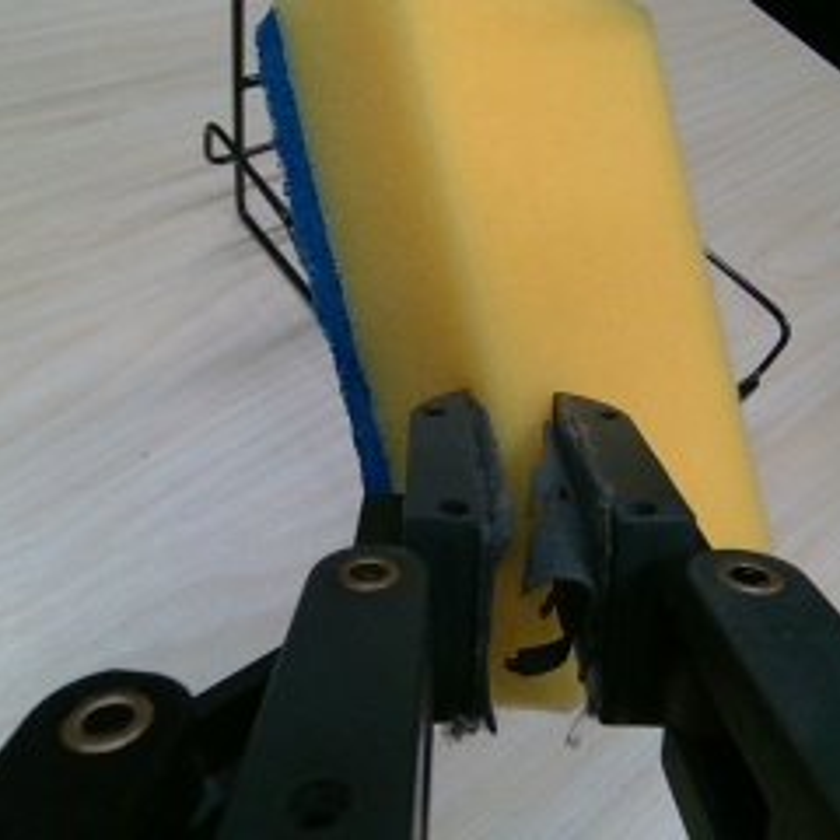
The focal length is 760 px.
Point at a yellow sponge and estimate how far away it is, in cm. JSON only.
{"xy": [530, 264], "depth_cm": 10.6}
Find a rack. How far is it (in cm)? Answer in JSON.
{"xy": [271, 229], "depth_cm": 33.4}
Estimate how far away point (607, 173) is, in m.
0.115
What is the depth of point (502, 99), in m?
0.104
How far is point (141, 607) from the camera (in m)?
0.241
